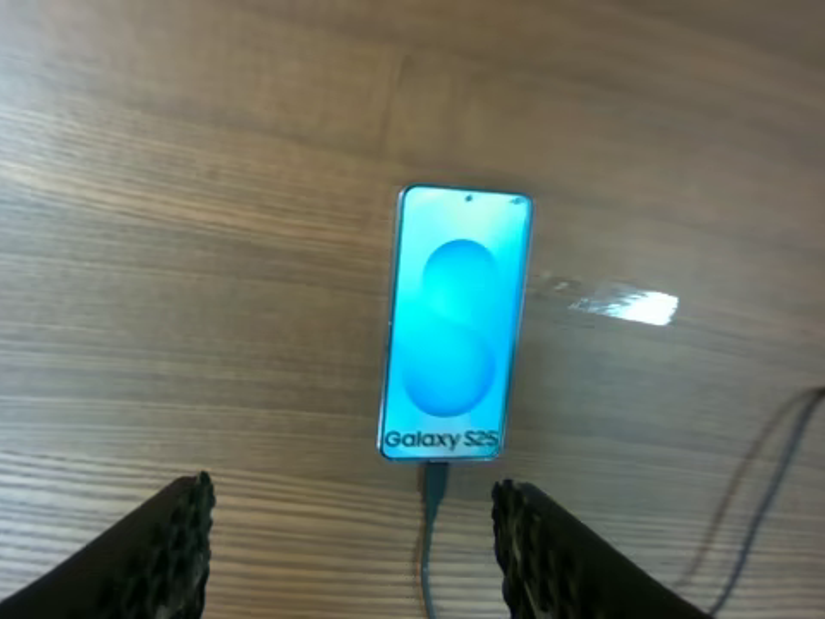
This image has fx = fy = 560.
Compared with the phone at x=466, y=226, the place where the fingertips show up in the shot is lower.
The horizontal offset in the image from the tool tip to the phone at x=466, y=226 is 53 mm to the right.
